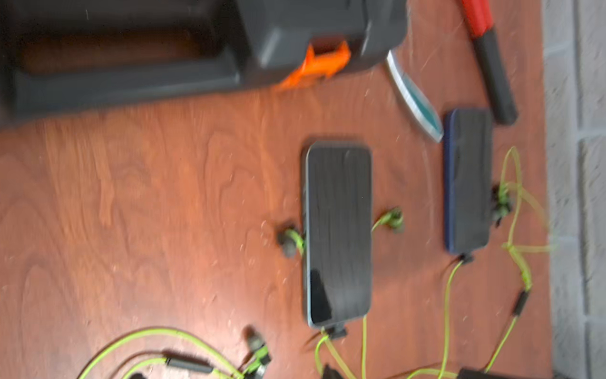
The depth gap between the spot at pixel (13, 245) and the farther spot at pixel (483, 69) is 9.9 inches.
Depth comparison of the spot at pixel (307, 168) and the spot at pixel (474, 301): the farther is the spot at pixel (474, 301).
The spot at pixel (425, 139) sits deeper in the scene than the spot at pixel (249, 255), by 4.7 inches.
